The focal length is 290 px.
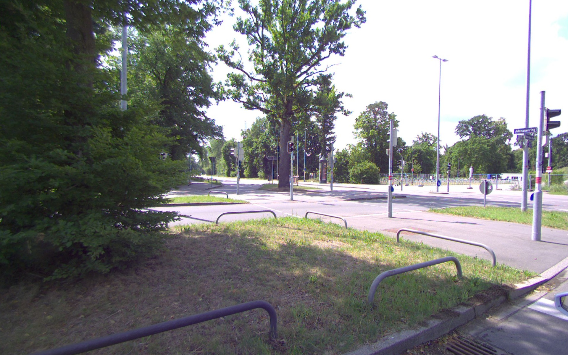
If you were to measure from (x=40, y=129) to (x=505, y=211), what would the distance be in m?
13.8

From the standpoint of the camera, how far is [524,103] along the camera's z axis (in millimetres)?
12026

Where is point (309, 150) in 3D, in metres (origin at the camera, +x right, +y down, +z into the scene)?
(5.93, -7.18, 73.56)

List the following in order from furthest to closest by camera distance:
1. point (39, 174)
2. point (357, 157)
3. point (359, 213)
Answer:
1. point (357, 157)
2. point (359, 213)
3. point (39, 174)

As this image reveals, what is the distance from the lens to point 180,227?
6841 millimetres

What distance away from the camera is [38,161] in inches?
127

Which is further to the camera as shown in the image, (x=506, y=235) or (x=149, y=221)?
(x=506, y=235)

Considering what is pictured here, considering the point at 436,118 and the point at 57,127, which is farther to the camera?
the point at 436,118

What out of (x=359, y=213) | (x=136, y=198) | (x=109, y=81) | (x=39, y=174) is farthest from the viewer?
(x=359, y=213)

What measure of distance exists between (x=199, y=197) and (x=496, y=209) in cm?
1281

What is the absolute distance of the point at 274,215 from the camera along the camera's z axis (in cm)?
1025

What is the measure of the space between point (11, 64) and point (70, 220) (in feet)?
5.74

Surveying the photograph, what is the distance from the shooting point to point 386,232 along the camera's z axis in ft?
23.3

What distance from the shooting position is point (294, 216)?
9.30 meters

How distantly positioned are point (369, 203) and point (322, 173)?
43.0 meters

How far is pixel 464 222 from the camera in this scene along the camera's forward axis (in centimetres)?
898

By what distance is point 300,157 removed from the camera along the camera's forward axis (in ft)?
249

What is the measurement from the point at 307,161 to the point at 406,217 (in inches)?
2567

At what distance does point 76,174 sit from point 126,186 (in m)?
0.61

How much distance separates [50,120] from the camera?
3.81 m

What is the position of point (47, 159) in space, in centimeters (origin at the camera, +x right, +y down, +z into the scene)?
(-297, -24, 363)

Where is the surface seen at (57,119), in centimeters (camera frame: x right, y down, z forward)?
(-297, -75, 378)

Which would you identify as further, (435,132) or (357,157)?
(357,157)
